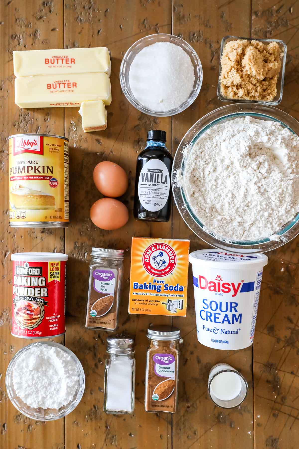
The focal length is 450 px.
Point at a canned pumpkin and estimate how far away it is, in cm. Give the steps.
Position in the image: (38, 180)
Endpoints: (37, 134), (39, 226)
Size in pixels = sqrt((39 - 37)**2 + (226 - 134)**2) = 92 px
True size ~ 11.0 cm
Depth = focal length * true size / size in pixels = 450 * 11.0 / 92 = 53.8 cm
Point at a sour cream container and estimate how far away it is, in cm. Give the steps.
Position in the image: (226, 296)
Endpoints: (226, 252), (226, 349)
Size in pixels = 349 - 252 = 97 px
True size ~ 11.4 cm
Depth = focal length * true size / size in pixels = 450 * 11.4 / 97 = 52.9 cm
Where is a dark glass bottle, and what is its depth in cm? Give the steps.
Position in the image: (153, 180)
Endpoints: (151, 220), (157, 130)
Size in pixels = sqrt((157 - 151)**2 + (220 - 130)**2) = 90 px
True size ~ 11.2 cm
Depth = focal length * true size / size in pixels = 450 * 11.2 / 90 = 56.0 cm
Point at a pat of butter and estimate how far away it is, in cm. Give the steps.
Position in the image: (62, 61)
Endpoints: (13, 63), (109, 59)
Size in pixels = sqrt((109 - 13)**2 + (63 - 59)**2) = 96 px
True size ~ 12.3 cm
Depth = focal length * true size / size in pixels = 450 * 12.3 / 96 = 57.7 cm
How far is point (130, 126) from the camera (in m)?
0.593
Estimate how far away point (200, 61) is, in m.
0.591
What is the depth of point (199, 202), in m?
0.546
